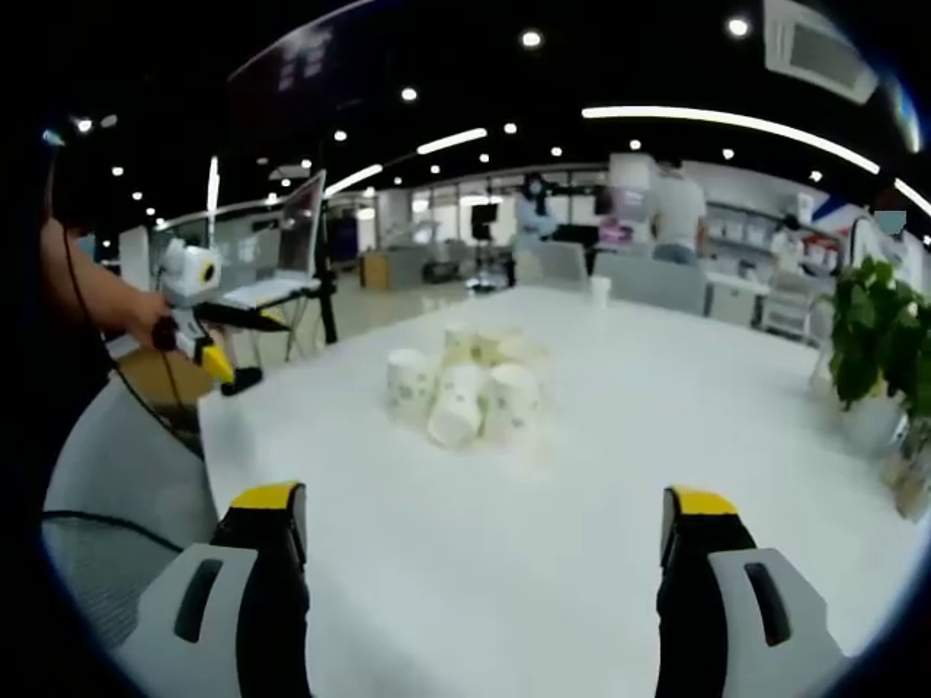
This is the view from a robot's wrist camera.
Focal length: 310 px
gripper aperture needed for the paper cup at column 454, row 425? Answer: About 5.1 centimetres.
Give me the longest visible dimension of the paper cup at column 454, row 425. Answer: About 10.6 centimetres.
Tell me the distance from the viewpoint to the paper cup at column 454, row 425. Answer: About 32.5 centimetres.
